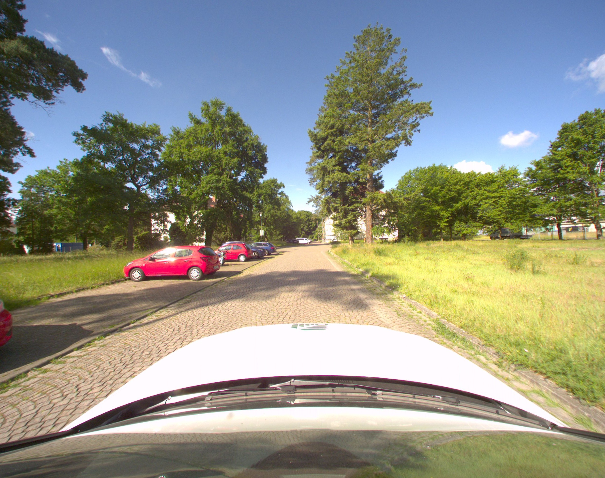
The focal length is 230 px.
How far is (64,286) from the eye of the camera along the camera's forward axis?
25.8 feet

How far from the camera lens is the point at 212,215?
37306 millimetres

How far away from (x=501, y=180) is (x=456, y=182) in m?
5.11

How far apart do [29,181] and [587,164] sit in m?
68.9

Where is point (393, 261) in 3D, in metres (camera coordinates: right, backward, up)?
(4.68, -12.24, -1.26)

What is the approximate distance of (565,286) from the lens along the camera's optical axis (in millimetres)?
5631

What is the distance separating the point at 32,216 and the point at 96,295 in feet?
157

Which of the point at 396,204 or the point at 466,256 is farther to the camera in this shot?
the point at 396,204

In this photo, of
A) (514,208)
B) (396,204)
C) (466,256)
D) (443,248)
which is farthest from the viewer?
(514,208)

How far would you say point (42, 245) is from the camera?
120 ft

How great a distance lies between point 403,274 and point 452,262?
5.91m

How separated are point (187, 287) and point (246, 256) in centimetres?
946

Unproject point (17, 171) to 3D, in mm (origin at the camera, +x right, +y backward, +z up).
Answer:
(-20595, -16093, 4630)

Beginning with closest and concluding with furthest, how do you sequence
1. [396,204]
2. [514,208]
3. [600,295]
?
[600,295] → [396,204] → [514,208]

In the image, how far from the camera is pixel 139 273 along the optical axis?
965cm

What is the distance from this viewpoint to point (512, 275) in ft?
23.9

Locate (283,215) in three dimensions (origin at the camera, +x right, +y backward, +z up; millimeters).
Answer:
(-7596, -75119, 7425)

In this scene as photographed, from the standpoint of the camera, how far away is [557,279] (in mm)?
6532

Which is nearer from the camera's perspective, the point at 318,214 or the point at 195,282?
the point at 195,282

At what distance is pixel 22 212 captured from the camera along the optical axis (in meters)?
36.1

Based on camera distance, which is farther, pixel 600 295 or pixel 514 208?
pixel 514 208

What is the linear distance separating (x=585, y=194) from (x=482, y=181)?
9854 millimetres

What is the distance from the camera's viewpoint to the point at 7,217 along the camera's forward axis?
35306mm
